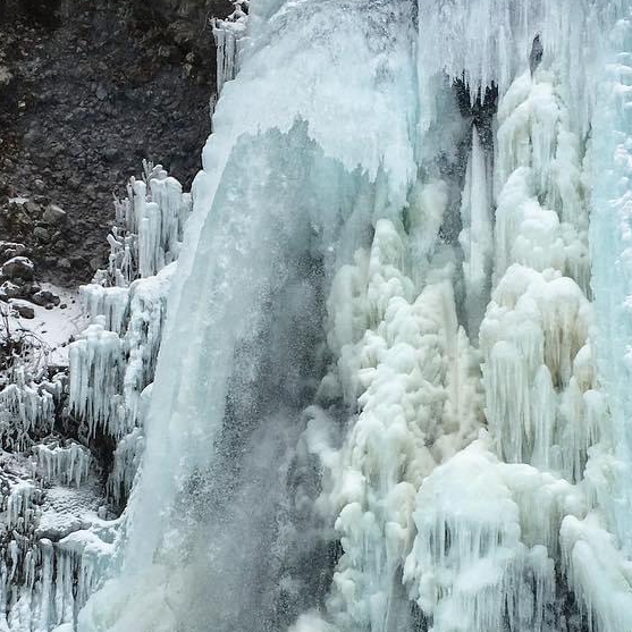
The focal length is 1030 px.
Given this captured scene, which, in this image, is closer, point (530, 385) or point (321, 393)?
point (530, 385)

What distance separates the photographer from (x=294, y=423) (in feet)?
19.8

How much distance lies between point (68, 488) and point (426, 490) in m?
2.85

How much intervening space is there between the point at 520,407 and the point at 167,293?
2624mm

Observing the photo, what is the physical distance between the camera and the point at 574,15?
18.0ft

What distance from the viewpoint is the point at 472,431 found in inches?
212

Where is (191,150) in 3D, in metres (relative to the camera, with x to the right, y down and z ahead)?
(-1.04, -1.37, 8.77)

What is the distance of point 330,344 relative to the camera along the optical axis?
6.01m

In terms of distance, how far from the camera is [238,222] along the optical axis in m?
6.09

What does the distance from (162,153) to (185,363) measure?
3.32 meters

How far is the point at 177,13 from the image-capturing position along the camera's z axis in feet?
30.0

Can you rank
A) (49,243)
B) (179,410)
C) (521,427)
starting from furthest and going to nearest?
(49,243) → (179,410) → (521,427)

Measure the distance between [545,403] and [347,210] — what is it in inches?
70.8

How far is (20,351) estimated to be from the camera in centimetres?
755

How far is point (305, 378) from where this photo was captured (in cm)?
607

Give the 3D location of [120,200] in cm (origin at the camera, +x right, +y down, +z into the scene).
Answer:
(-159, -93, 847)

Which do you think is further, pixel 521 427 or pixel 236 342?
pixel 236 342

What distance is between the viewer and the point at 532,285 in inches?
200

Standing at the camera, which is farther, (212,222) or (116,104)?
(116,104)

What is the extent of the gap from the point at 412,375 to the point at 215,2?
4.95m

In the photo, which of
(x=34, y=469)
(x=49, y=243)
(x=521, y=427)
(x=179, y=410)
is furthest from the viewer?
(x=49, y=243)

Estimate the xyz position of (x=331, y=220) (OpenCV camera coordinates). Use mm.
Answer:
(90, -547, 6104)

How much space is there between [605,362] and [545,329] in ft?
1.18
